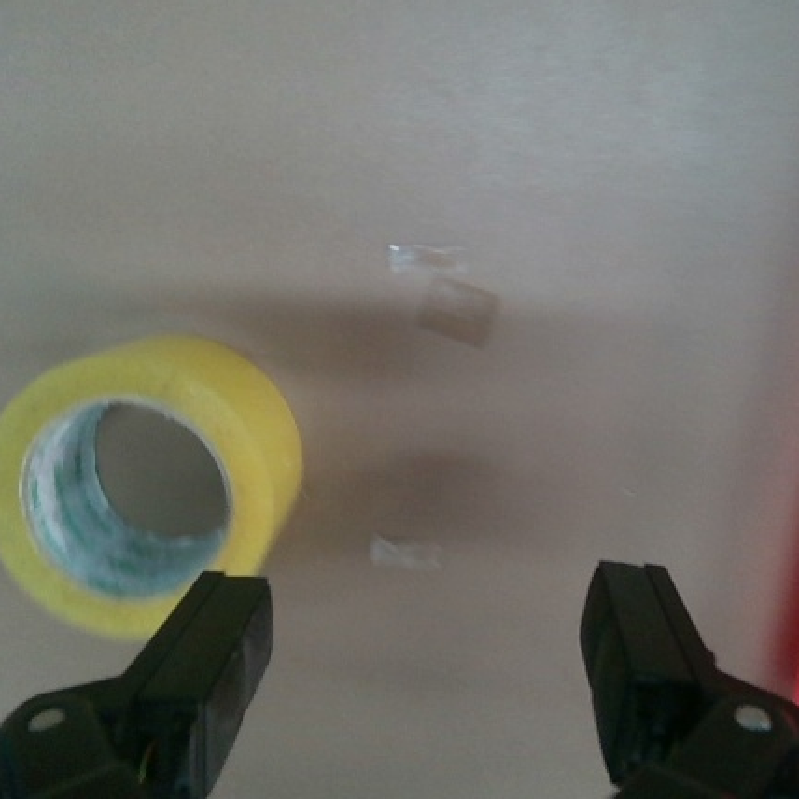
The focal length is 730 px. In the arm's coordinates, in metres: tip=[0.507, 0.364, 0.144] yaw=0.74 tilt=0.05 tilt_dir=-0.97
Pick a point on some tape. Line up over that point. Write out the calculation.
Tape: pixel (111, 575)
Going straight down, the gripper lands at: (452, 436)
Error right in the picture ≈ -0.128 m
Error up in the picture ≈ -0.040 m
Picture right, in the arm's axes = (cos(yaw), sin(yaw)) = (cos(0.74), sin(0.74)) = (0.738, 0.674)
Picture up, in the arm's axes = (-sin(yaw), cos(yaw)) = (-0.674, 0.738)
Move = error right × picture right + error up × picture up = -0.128 × (0.738, 0.674) + (-0.040) × (-0.674, 0.738) = (-0.068, -0.116) m
Target = tip + move = (0.507, 0.364) + (-0.068, -0.116) = (0.439, 0.248) m
Distance to move = √((-0.068)² + (-0.116)²) = 0.134 m
Already lined up (within 0.02 m)? 0.134 ≥ 0.02, so no
